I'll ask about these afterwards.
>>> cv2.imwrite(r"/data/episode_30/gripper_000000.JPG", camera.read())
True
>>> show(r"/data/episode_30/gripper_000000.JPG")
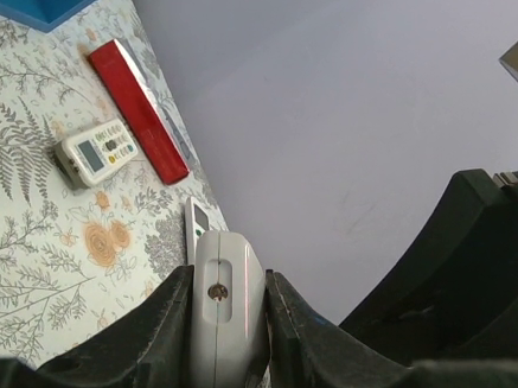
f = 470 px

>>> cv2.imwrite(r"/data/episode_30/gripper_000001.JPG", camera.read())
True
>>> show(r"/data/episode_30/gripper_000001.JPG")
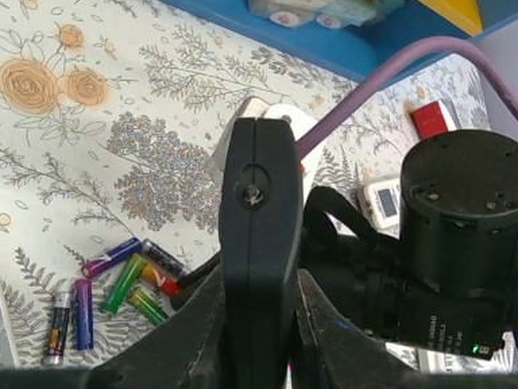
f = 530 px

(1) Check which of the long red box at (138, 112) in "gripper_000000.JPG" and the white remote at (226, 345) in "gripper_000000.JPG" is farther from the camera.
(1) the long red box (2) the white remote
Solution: (1)
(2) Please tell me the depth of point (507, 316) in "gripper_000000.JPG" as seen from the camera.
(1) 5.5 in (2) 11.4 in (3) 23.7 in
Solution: (1)
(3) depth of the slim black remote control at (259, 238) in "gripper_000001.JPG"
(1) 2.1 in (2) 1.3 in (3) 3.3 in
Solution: (3)
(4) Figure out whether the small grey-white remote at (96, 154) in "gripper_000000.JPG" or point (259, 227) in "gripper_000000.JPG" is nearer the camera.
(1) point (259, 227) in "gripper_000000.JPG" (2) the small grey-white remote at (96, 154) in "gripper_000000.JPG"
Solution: (2)
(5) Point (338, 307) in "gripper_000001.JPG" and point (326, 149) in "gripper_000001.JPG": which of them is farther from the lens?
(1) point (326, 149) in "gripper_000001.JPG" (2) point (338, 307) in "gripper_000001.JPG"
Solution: (1)
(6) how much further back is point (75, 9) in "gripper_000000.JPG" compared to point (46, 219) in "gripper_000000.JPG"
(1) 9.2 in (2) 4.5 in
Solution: (2)
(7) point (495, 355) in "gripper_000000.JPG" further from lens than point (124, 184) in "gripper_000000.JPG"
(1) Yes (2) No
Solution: (2)
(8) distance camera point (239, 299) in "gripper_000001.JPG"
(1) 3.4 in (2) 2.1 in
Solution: (1)
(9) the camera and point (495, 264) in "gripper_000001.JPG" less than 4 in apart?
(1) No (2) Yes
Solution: (1)
